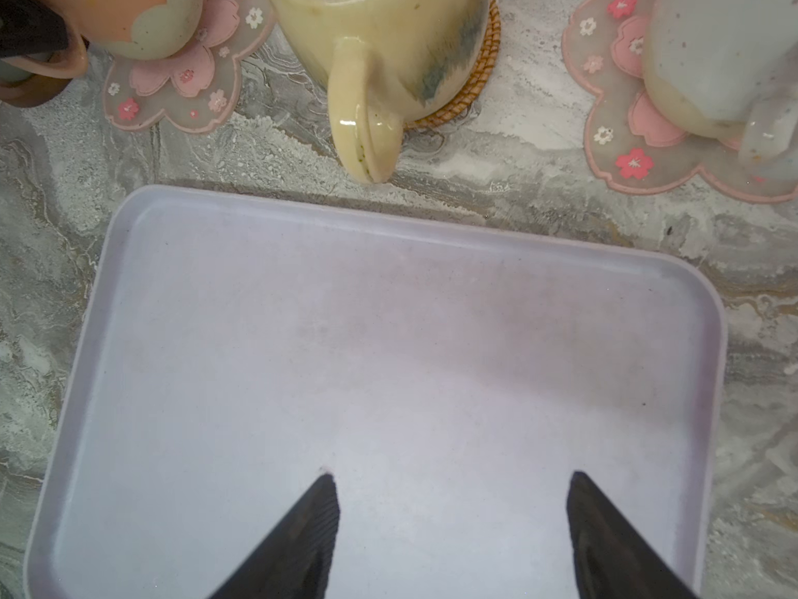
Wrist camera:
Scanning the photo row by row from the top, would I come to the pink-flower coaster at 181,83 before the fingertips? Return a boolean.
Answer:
True
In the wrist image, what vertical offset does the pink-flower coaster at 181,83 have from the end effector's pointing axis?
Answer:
10.5 cm up
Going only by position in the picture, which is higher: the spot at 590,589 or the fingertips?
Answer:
The fingertips
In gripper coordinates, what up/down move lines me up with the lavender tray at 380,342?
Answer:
2.8 cm down
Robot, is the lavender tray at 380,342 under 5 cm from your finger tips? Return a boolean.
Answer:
False
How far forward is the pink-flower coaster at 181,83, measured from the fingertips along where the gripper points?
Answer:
23.4 cm
